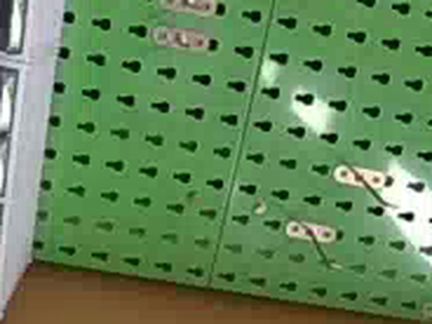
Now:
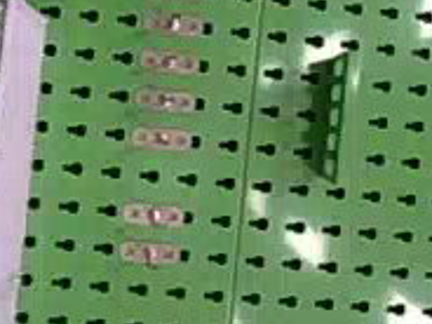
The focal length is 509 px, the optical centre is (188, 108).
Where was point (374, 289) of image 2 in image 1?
[386, 97]
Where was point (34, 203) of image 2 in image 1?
out of view
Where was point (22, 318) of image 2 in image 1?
[58, 88]
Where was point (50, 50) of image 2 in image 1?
out of view
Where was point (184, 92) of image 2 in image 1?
out of view
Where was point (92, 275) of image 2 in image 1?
[125, 55]
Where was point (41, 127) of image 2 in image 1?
out of view
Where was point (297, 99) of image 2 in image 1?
out of view
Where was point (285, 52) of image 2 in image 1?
out of view
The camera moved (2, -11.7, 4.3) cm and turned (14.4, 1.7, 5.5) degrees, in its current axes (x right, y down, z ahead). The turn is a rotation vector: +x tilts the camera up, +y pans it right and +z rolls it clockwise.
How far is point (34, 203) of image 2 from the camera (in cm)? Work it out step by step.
Match in image 1: out of view, so can't triangulate
Estimated depth ≈ 73.9 cm
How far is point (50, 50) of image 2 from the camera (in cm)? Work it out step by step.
Match in image 1: out of view, so can't triangulate
Estimated depth ≈ 74.7 cm
